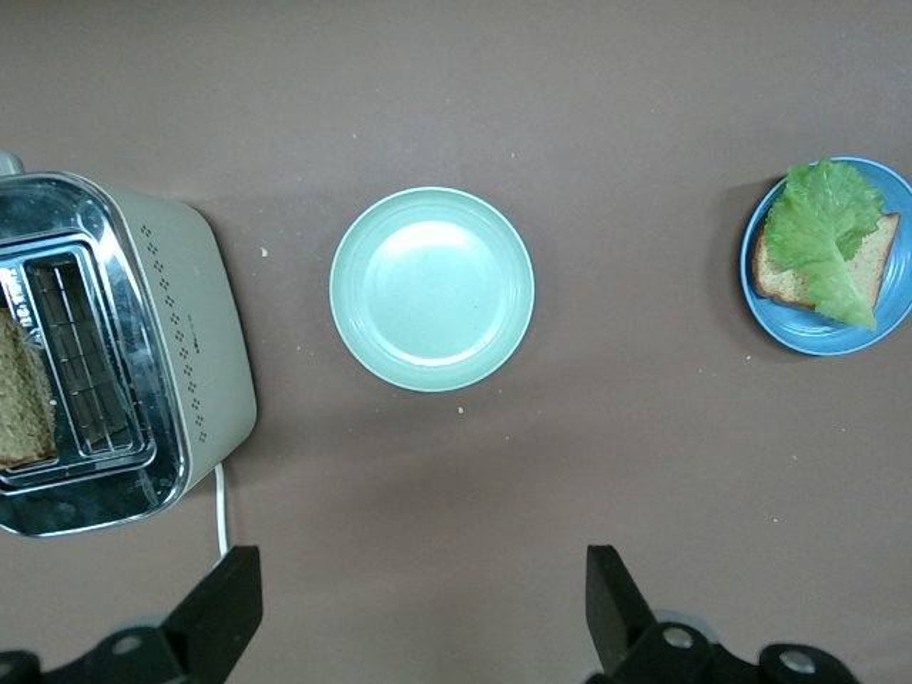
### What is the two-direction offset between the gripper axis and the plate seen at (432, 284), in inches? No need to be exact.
1 inch left / 4 inches up

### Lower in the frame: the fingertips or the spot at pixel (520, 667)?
The spot at pixel (520, 667)

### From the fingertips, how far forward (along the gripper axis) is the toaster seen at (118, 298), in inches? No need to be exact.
Approximately 8 inches

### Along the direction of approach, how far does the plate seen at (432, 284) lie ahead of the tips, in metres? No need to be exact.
Approximately 0.40 metres

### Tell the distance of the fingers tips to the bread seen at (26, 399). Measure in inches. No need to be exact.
Approximately 14 inches

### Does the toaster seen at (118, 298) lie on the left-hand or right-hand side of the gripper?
Left

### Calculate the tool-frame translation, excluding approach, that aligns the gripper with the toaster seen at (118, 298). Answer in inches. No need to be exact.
9 inches left / 3 inches up

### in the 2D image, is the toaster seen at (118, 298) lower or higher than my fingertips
Higher

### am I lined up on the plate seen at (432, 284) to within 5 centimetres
No

